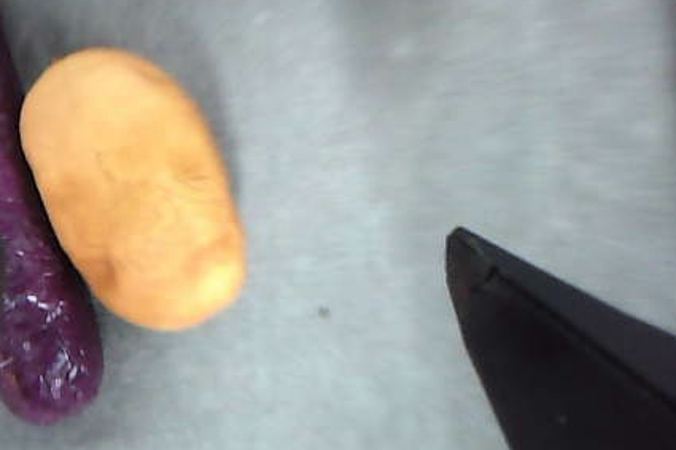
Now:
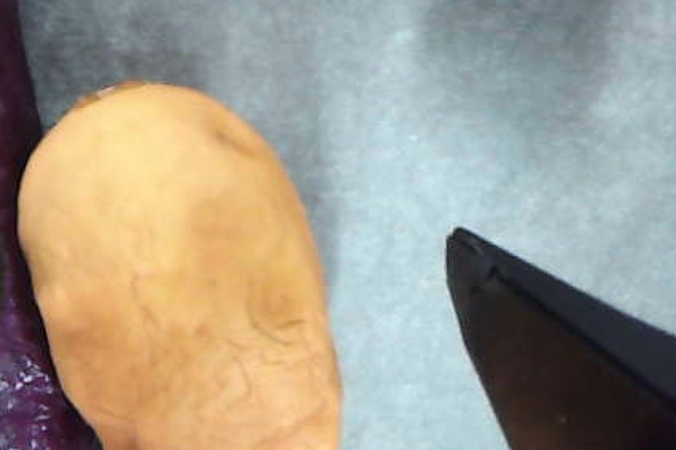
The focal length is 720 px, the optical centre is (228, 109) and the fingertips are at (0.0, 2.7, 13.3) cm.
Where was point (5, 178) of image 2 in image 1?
[8, 120]
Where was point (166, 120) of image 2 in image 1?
[107, 63]
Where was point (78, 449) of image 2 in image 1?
[73, 295]
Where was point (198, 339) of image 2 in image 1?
[141, 189]
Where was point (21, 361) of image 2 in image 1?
[32, 239]
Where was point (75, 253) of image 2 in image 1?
[59, 144]
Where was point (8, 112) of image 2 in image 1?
[6, 81]
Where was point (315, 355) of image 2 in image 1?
[218, 200]
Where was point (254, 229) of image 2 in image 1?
[169, 122]
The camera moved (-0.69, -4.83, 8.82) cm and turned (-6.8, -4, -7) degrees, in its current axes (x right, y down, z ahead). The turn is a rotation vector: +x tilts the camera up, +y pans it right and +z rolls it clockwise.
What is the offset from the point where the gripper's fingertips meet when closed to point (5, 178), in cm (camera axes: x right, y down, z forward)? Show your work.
Same point in image 1: (8, 120)
Lens distortion: small
Without the rotation = (8, 120) rotated by (6.8, 4, 7) degrees = (66, 11)
Disparity in y = 11 - 178 = -167 px
Pixels from centre = 11 - 109 = -98 px
Depth = (focal length · move down - pixels from centre · move ahead) / disparity = (720 · (-4.83) - (-98) · 8.82) / (-167) = (-3477.6 - (-864.36)) / (-167) = -2613.24 / (-167) = 15.6 cm
Right of the camera = (x - centre x) · depth / focal length = (5 - 228) · 15.6 / 720 = -4.8 cm
Down from the camera = (y - centre y) · depth / focal length = (178 - 109) · 15.6 / 720 = 1.5 cm
Offset = (right, down, depth) - fingertips = (-4.8, 1.5, 15.6) - (0.0, 2.7, 13.3) = (-4.8, -1.2, 2.3) cm
Would the fingertips close on that exact spot? no
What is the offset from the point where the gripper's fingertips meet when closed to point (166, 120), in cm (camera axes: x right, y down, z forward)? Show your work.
Same point in image 1: (107, 63)
Lens distortion: small
Without the rotation = (107, 63) rotated by (6.8, 4, 7) degrees = (168, -34)
Disparity in y = -34 - 120 = -154 px
Pixels from centre = -34 - 109 = -143 px
Depth = (focal length · move down - pixels from centre · move ahead) / disparity = (720 · (-4.83) - (-143) · 8.82) / (-154) = (-3477.6 - (-1261.26)) / (-154) = -2216.34 / (-154) = 14.4 cm
Right of the camera = (x - centre x) · depth / focal length = (166 - 228) · 14.4 / 720 = -1.2 cm
Down from the camera = (y - centre y) · depth / focal length = (120 - 109) · 14.4 / 720 = 0.2 cm
Offset = (right, down, depth) - fingertips = (-1.2, 0.2, 14.4) - (0.0, 2.7, 13.3) = (-1.2, -2.5, 1.1) cm
Would the fingertips close on that exact spot? no
